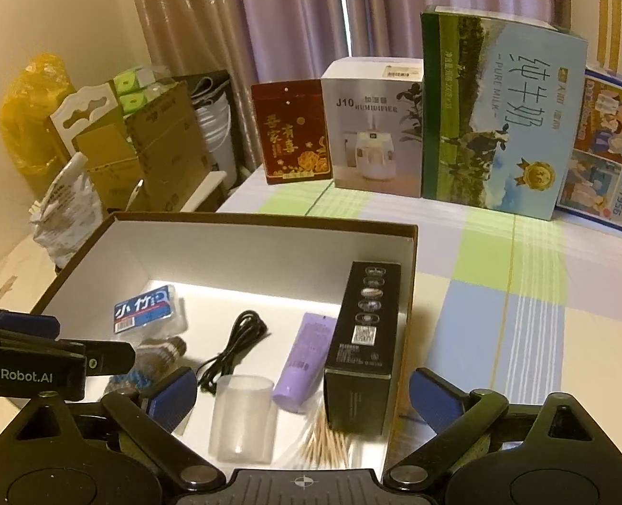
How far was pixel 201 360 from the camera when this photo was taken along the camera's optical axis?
1.143ft

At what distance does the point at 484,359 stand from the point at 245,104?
1453mm

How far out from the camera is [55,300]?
298 millimetres

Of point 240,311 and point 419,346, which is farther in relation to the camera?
point 240,311

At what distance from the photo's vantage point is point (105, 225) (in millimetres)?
365

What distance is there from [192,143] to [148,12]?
2.801 feet

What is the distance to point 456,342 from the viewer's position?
32.7cm

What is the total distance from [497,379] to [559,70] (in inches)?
13.73

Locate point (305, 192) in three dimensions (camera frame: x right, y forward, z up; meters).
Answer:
(-0.009, 0.551, 0.093)

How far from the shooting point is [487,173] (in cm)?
43.3

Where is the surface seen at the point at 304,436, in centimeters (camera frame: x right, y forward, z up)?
(-0.5, 27.6, -15.6)

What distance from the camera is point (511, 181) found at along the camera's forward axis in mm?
425

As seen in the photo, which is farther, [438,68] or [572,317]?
[438,68]

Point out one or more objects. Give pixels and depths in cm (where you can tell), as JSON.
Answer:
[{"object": "black carton", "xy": [363, 337], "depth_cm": 23.7}, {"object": "clear cup", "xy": [242, 425]}, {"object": "striped knit pouch", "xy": [156, 356], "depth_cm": 29.3}, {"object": "blue tissue pack", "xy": [144, 311], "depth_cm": 36.6}, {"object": "black cable", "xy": [237, 342]}, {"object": "purple tube", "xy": [306, 356], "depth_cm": 31.4}]

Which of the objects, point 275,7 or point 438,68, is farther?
point 275,7

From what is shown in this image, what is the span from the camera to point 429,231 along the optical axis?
0.451 metres

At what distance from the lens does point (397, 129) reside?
444 mm

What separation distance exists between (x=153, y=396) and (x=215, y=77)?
1.469 meters
